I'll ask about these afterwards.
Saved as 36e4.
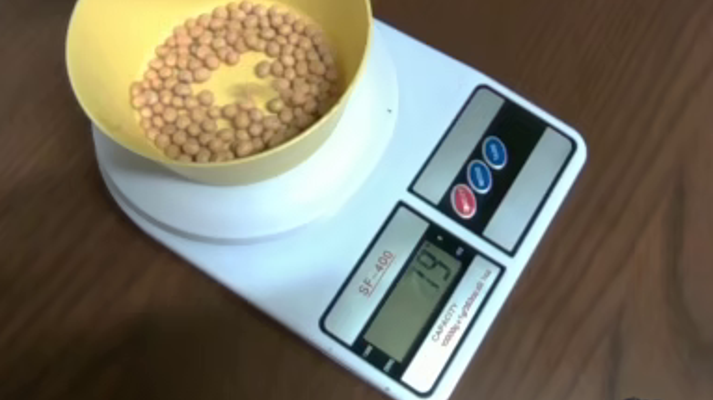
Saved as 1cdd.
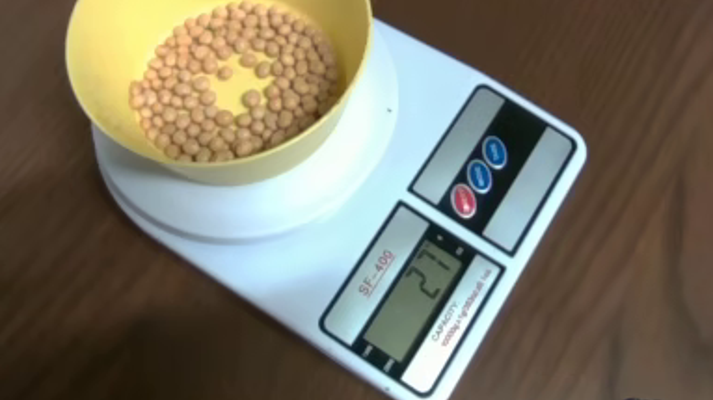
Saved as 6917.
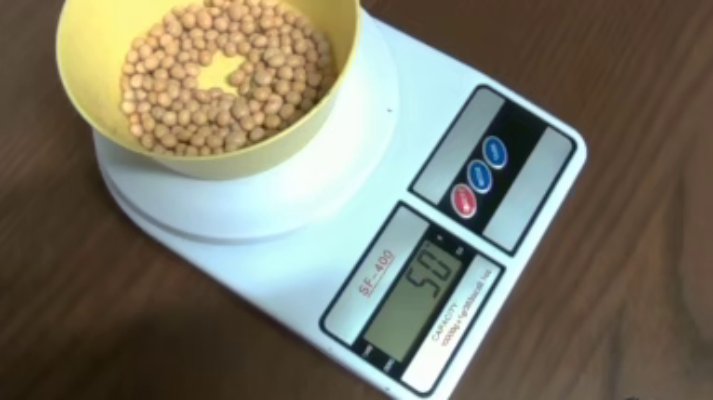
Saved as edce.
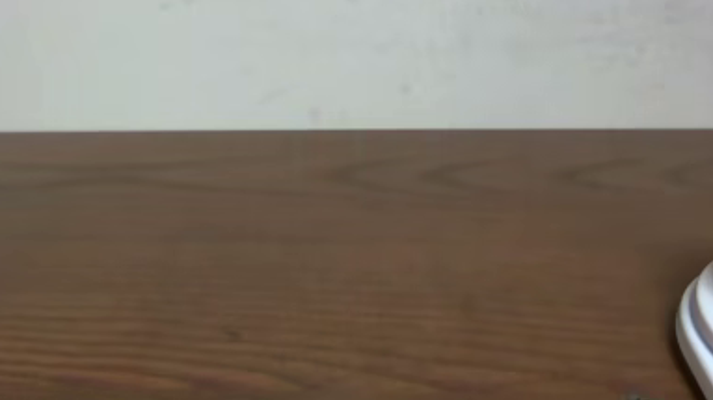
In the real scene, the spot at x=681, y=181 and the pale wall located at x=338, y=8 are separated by 33.3 cm, point to point.
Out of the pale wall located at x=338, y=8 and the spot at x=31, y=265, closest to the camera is the spot at x=31, y=265.
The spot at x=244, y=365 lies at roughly 32.2 cm from the camera.
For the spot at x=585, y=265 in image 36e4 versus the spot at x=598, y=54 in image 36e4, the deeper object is the spot at x=598, y=54 in image 36e4.
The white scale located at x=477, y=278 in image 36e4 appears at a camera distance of 26.2 cm.
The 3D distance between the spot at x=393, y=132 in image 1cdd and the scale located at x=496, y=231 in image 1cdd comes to 6.5 cm.
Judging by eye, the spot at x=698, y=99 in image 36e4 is 31.5 cm from the camera.
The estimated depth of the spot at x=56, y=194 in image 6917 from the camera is 29.9 cm.
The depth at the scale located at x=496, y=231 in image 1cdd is 27.0 cm.
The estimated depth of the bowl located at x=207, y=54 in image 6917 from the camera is 27.2 cm.
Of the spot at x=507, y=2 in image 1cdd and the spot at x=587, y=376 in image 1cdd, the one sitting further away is the spot at x=507, y=2 in image 1cdd.
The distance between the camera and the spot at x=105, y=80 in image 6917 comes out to 24.9 cm.
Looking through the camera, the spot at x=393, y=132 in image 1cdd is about 28.2 cm away.
